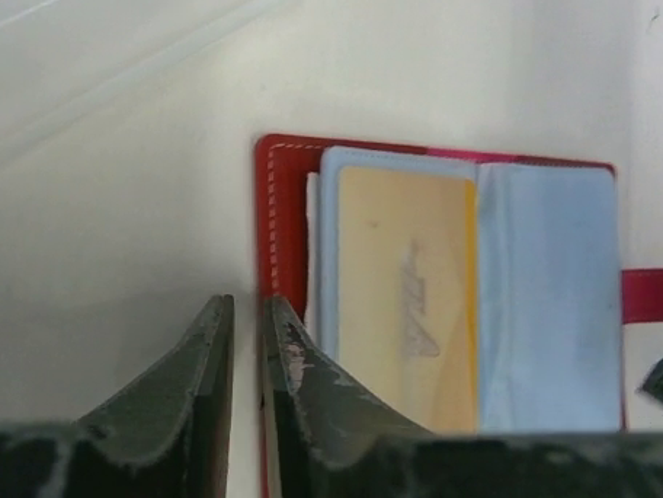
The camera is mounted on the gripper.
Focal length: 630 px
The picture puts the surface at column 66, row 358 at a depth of 127 millimetres.
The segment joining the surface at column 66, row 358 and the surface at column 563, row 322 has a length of 161 millimetres.
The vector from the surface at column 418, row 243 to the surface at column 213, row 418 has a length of 91 millimetres.
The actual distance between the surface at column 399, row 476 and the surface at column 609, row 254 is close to 221 millimetres.
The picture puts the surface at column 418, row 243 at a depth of 178 millimetres.
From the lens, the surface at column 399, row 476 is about 36 millimetres away.
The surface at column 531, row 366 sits 210 millimetres from the camera.
